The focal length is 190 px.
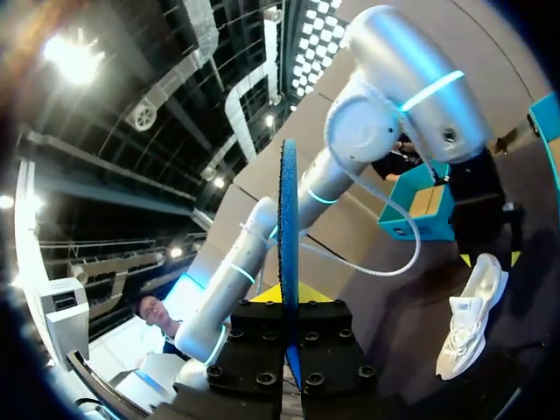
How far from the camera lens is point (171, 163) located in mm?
4594

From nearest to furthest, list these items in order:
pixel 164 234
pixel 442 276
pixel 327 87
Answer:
pixel 442 276 → pixel 327 87 → pixel 164 234

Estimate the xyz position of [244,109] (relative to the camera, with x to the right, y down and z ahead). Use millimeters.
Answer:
(-1581, -3479, 5233)

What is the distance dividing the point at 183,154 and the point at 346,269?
18.187 feet

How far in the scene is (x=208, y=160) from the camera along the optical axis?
18.729 ft

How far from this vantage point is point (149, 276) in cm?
490.0

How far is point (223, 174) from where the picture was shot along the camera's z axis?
242.47 inches

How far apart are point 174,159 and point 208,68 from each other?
9.445ft

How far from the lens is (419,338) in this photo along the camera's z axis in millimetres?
334

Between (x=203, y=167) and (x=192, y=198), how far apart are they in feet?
4.16

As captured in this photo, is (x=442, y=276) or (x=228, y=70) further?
(x=228, y=70)

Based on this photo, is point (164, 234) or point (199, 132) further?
point (164, 234)

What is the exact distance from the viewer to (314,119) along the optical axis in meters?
1.86

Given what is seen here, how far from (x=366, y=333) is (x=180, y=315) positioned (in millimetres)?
1801

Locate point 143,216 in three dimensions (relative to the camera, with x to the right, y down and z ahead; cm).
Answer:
(-451.3, 4.2, 426.8)

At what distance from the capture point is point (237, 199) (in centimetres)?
175.3

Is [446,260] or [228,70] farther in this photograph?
[228,70]

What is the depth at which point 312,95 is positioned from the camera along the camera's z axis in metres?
1.79

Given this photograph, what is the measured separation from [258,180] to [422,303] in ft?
5.46

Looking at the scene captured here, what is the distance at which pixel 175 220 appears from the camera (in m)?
5.83

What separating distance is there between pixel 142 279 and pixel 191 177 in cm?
413.5

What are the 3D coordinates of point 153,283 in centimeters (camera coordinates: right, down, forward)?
(-509.0, 252.0, 499.2)

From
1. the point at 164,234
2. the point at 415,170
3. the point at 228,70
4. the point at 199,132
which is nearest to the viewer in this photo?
the point at 415,170
